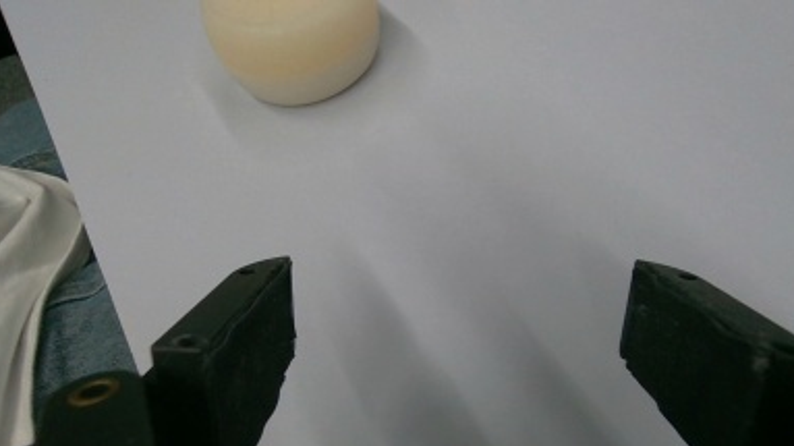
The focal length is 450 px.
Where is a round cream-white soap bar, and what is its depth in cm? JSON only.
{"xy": [293, 46], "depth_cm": 15.5}
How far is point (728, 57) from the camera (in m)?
0.16
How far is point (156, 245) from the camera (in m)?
0.16
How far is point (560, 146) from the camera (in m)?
0.16
